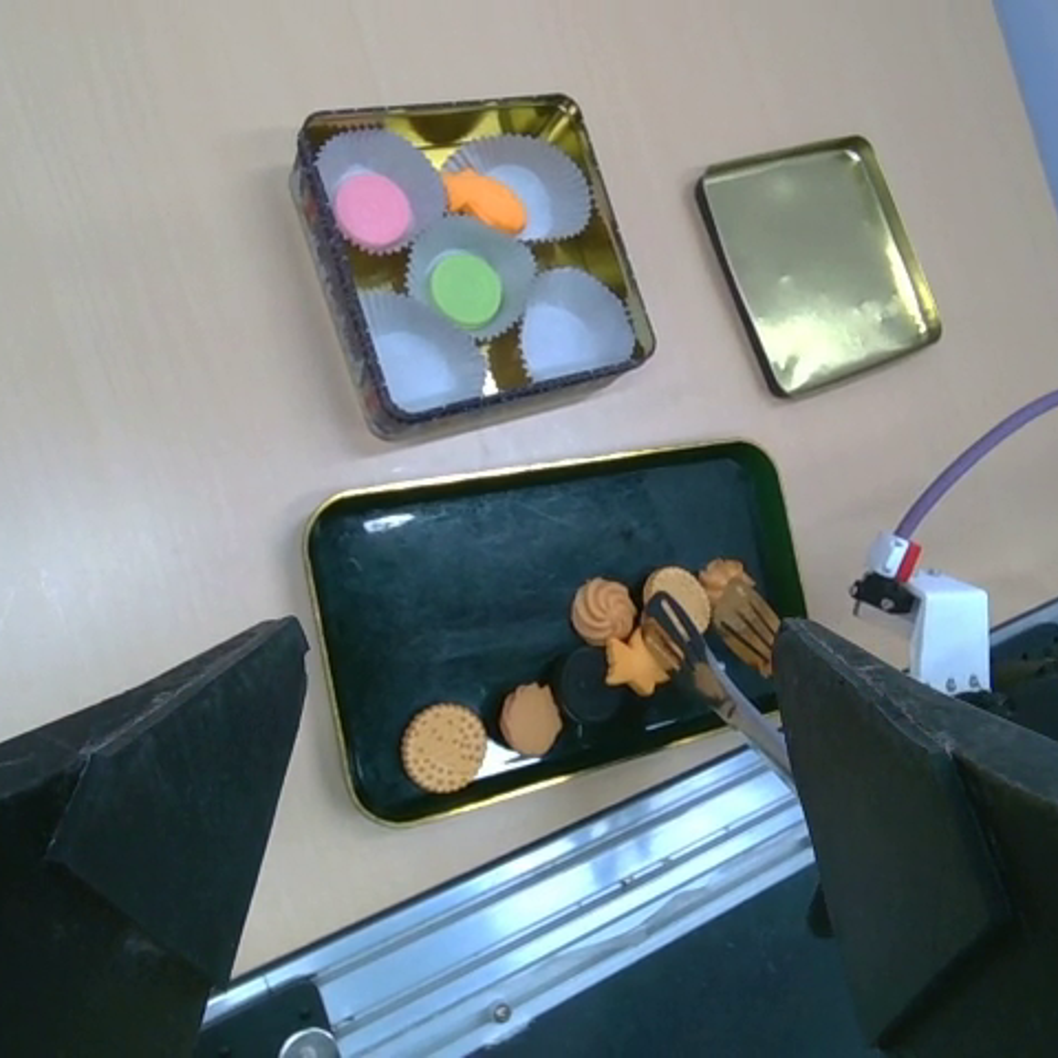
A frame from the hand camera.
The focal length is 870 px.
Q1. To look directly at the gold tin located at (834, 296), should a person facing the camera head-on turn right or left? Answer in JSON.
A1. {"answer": "left"}

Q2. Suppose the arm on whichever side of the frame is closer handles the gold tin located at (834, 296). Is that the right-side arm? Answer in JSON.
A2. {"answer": "yes"}

